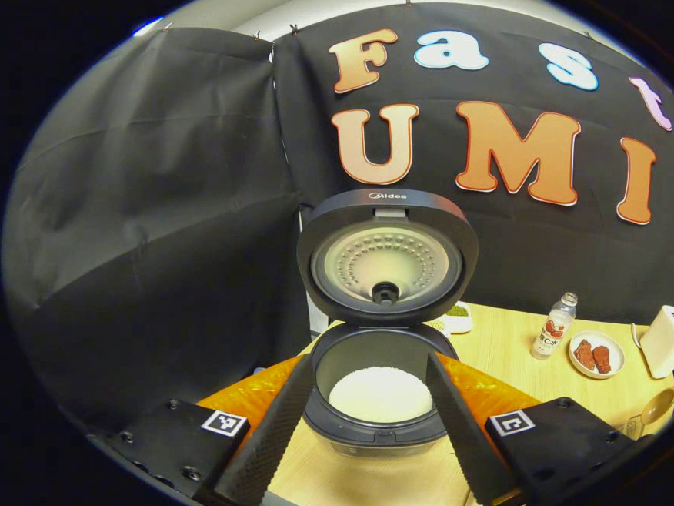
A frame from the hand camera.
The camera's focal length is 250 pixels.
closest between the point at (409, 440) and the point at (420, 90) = the point at (409, 440)
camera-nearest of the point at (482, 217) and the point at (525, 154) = the point at (525, 154)
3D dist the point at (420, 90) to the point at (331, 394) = 897 mm
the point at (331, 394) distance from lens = 361 mm
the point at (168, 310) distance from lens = 579 mm
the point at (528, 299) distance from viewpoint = 602 mm
